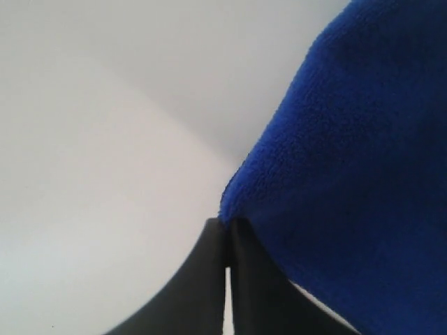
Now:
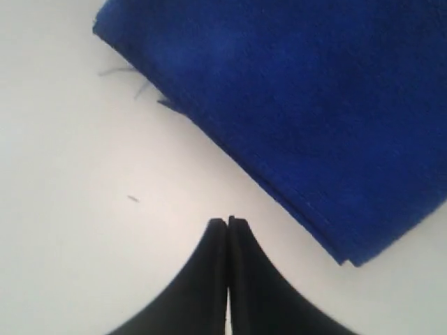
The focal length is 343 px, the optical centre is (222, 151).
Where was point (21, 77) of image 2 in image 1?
[146, 240]
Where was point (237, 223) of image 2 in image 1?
on the gripper
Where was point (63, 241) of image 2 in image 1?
out of view
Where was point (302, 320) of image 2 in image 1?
on the gripper
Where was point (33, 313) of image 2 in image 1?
out of view
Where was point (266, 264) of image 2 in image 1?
on the gripper
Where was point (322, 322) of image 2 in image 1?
on the gripper
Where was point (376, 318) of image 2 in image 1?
out of view
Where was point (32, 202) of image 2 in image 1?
out of view
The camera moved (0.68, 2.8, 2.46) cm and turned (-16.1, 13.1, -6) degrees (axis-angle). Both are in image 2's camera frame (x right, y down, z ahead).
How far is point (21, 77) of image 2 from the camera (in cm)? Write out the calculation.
In image 1: (146, 240)
Lens distortion: small
Without the rotation = (146, 240) rotated by (16.1, -13.1, 6) degrees = (57, 132)
Parallax in y = 132 - 77 = 55 px
Pixels from centre = 132 - 151 = -19 px
Depth = (focal length * move down - pixels from centre * move ahead) / parallax = (343 * 2.8 - (-19) * 2.46) / 55 = (960.4 - (-46.74)) / 55 = 1007.14 / 55 = 18.3 cm
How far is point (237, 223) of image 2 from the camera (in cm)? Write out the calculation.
In image 1: it moves with the camera, so can't triangulate
Estimated depth ~ 10.9 cm
